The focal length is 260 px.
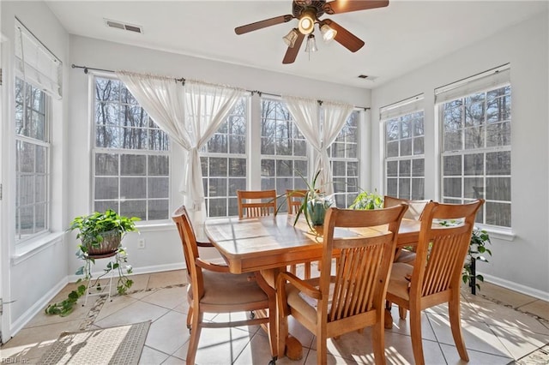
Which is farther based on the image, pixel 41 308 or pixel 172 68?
pixel 172 68

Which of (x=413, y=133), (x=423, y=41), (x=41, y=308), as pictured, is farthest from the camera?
(x=413, y=133)

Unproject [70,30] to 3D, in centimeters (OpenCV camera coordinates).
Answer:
(-220, -164, 286)

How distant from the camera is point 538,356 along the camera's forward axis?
1.72 metres

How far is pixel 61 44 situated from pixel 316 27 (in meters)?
2.66

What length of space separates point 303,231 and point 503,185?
2.57 metres

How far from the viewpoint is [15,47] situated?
2.03 meters

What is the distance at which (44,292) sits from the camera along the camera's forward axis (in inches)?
96.0

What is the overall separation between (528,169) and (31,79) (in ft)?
15.4

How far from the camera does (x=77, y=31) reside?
287cm

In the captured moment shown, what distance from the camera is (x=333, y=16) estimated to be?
260 cm

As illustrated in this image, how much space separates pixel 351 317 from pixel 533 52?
3194 millimetres

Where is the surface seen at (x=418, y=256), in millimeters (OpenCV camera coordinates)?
(837, 432, 1543)

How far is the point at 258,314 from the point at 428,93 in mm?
3563

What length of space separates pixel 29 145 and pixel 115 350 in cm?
196

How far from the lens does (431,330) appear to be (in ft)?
6.68

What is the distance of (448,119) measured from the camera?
3537 mm

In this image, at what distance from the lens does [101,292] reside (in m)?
2.68

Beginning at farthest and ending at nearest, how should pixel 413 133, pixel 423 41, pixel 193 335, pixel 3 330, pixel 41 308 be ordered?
pixel 413 133
pixel 423 41
pixel 41 308
pixel 3 330
pixel 193 335

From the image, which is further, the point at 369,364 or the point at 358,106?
the point at 358,106

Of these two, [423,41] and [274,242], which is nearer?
[274,242]

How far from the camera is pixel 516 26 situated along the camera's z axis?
8.98 ft

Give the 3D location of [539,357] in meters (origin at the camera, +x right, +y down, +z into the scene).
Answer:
(1.71, 1.14, 1.71)
